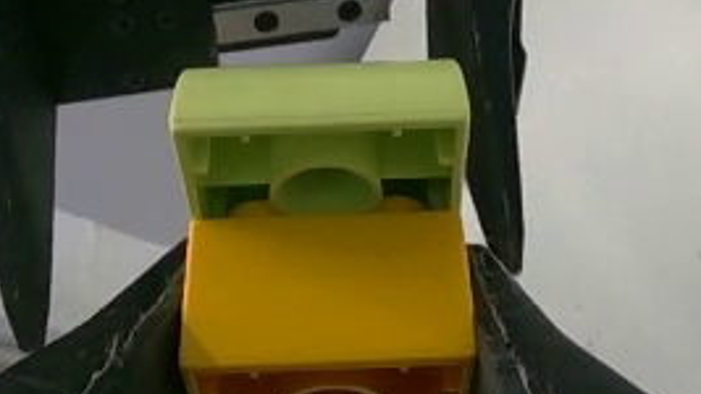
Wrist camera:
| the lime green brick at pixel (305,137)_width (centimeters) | 1.8 |
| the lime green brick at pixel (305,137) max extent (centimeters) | 3.3 |
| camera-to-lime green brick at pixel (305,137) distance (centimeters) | 11.7 |
